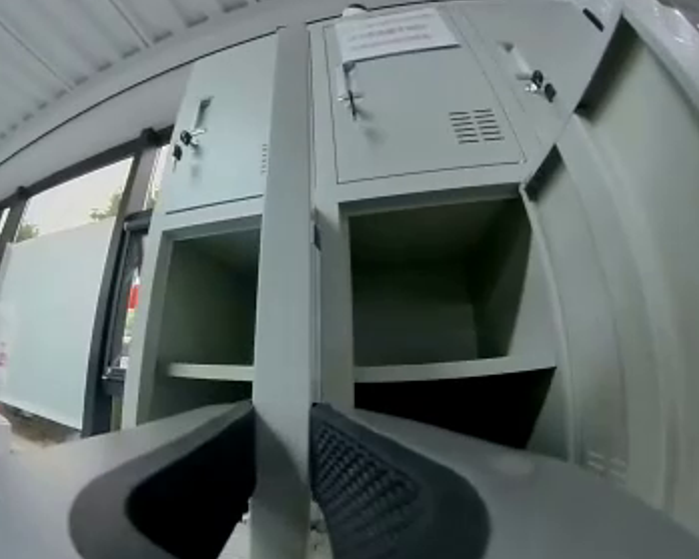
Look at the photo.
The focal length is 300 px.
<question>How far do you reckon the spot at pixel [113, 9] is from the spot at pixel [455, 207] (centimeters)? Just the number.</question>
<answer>207.5</answer>
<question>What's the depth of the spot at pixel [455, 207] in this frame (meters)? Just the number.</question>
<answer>0.473</answer>
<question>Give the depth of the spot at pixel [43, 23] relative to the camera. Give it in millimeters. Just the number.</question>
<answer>855</answer>
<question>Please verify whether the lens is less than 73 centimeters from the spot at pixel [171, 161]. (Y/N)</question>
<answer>Y.</answer>
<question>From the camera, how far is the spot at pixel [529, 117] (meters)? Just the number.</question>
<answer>0.405</answer>
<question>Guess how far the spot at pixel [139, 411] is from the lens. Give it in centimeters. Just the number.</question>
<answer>35.3</answer>
